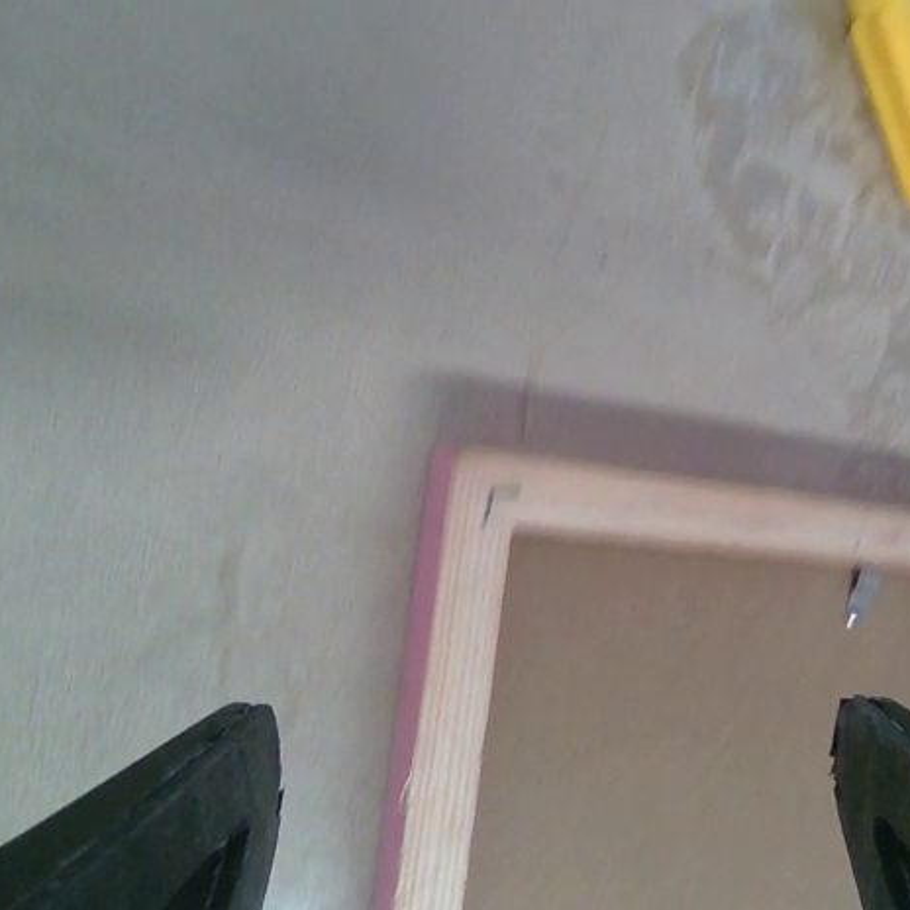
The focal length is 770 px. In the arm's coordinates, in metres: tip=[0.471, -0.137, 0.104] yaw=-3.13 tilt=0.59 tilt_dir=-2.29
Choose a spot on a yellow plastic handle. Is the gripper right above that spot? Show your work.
Yellow plastic handle: at (895, 44)
Going straight down, the gripper lands at: (420, 630)
Gap right in the image ≈ 0.130 m
Gap up in the image ≈ 0.147 m
Image right, in the arm's axes = (cos(yaw), sin(yaw)) = (cos(-3.13), sin(-3.13)) = (-1.000, -0.012)
Image up, in the arm's axes = (-sin(yaw), cos(yaw)) = (0.012, -1.000)
Move = gap right · image right + gap up · image up = 0.130 · (-1.000, -0.012) + 0.147 · (0.012, -1.000) = (-0.128, -0.149) m
Goal = tip + move = (0.471, -0.137) + (-0.128, -0.149) = (0.343, -0.286) m
Distance to move = √((-0.128)² + (-0.149)²) = 0.196 m
Lined up (within 0.02 m)? 0.196 ≥ 0.02, so no
